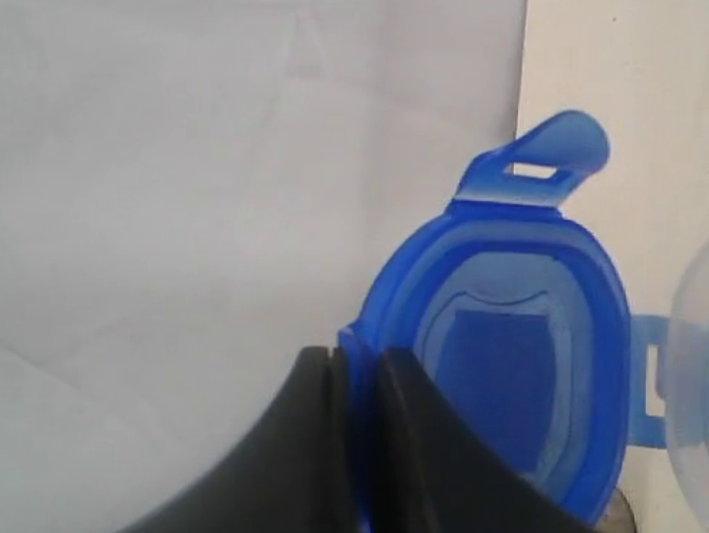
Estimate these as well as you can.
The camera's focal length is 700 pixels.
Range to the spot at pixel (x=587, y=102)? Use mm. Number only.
449

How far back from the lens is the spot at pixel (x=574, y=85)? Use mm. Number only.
462

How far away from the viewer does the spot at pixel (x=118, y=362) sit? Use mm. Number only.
417

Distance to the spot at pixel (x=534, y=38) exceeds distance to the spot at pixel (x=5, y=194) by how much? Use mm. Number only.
104

